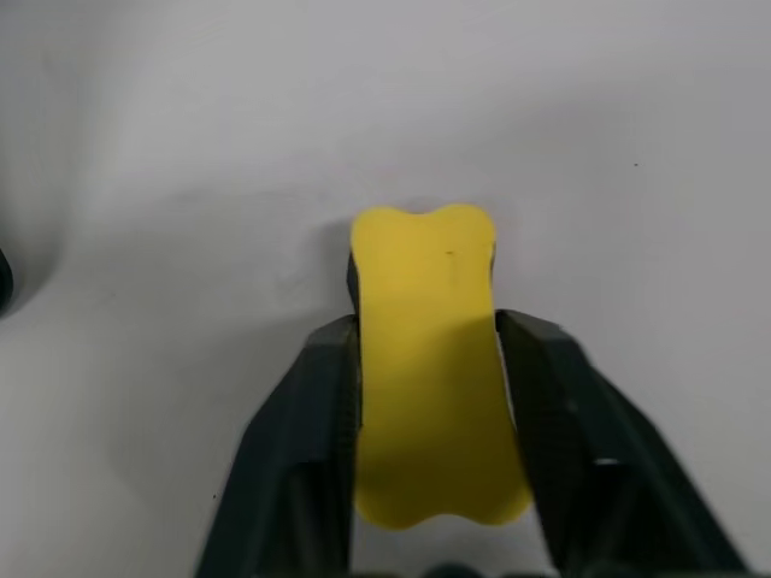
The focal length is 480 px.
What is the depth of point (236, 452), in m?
0.064
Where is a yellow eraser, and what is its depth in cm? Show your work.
Pixel: (434, 363)
Edges: (428, 212), (443, 514)
Apparent size = sqrt((443 - 428)**2 + (514 - 212)**2) = 302 px
Physical size ~ 6.0 cm
Depth = focal length * physical size / apparent size = 480 * 6.0 / 302 = 9.5 cm
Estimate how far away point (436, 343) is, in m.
0.092
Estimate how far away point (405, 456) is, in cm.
8.5
